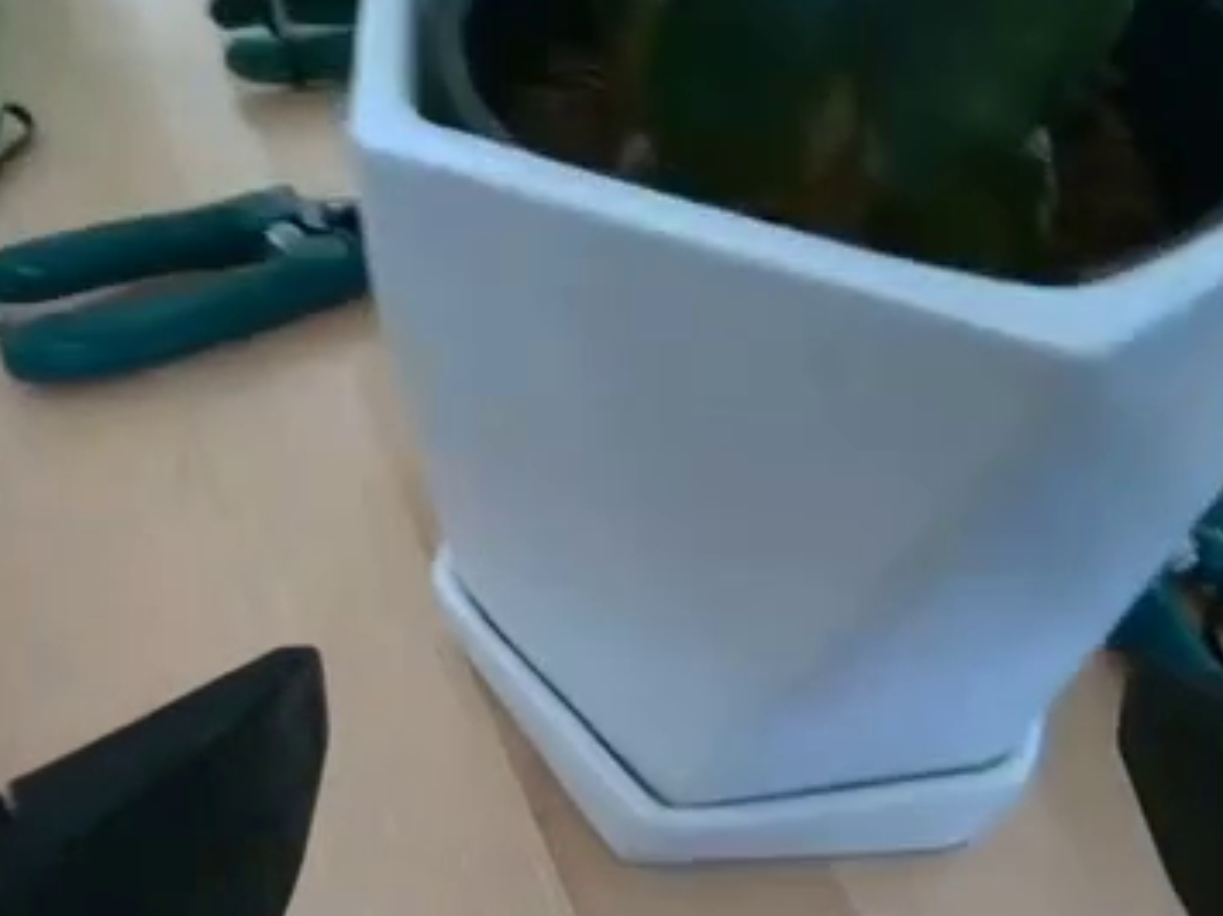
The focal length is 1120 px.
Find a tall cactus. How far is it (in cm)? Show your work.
Location: (862, 36)
Opposite edges: (618, 87), (1086, 87)
Span in pixels = 1086 - 618 = 468 px
Physical span ≈ 5.6 cm
Distance from the camera = focal length * physical span / span in pixels = 1120 * 5.6 / 468 = 13.4 cm
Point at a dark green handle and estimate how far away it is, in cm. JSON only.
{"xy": [211, 239], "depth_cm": 30.7}
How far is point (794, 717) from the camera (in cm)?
16.4
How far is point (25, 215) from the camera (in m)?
0.328
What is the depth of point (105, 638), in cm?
23.3
